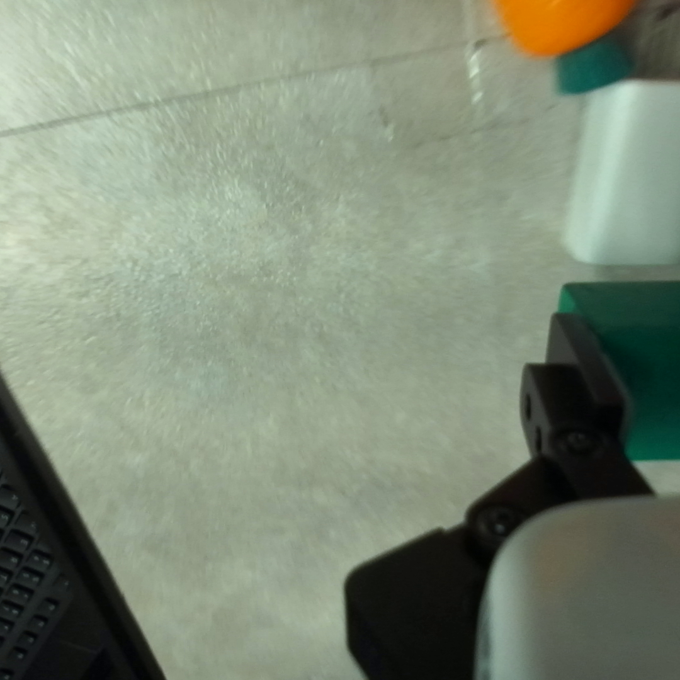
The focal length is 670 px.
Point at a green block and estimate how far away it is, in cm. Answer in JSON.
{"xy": [667, 359], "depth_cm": 14.9}
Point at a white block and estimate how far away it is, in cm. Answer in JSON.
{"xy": [655, 170], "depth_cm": 19.0}
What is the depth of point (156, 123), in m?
0.19
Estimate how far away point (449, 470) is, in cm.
27.0
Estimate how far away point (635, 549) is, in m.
0.07
